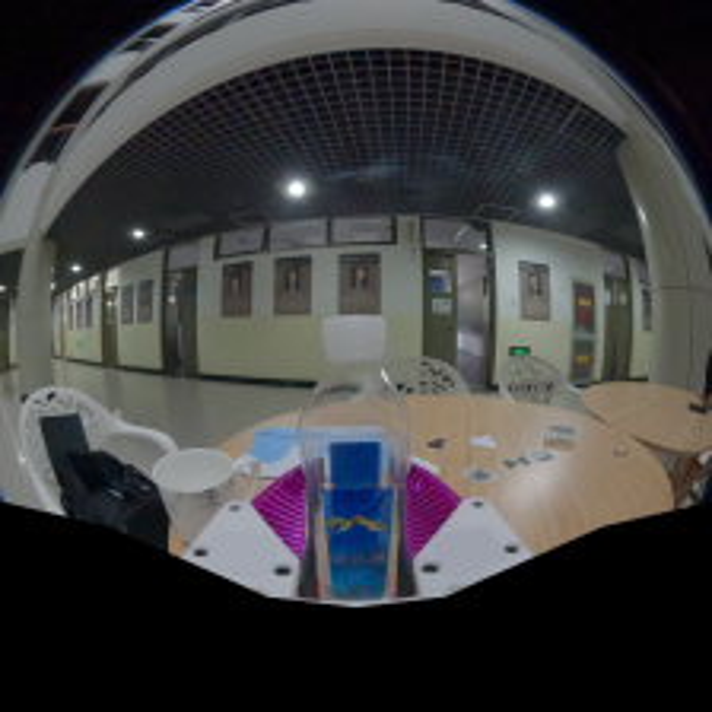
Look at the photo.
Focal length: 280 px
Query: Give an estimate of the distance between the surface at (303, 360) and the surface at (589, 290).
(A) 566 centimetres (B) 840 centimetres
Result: (A)
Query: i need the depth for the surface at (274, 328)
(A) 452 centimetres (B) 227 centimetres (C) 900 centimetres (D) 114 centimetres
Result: (A)
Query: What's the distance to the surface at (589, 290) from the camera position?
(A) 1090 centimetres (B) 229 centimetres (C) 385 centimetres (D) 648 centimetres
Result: (C)
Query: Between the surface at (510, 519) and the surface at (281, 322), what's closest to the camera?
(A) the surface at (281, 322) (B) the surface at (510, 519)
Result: (B)
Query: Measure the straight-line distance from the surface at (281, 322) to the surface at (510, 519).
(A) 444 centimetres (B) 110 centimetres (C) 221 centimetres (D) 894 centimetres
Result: (A)
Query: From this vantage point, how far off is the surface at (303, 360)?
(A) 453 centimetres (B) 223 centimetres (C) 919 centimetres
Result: (A)
